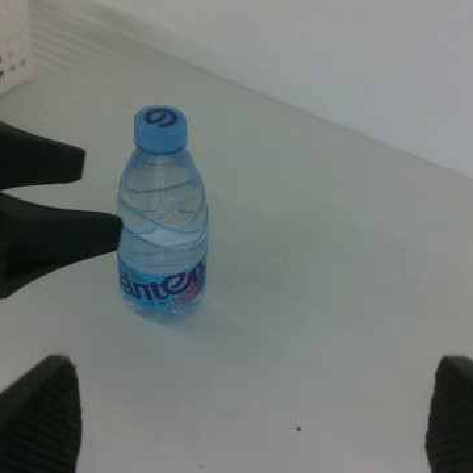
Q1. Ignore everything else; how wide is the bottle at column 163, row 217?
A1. 6.1 cm.

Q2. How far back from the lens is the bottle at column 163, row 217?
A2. 38.4 cm.

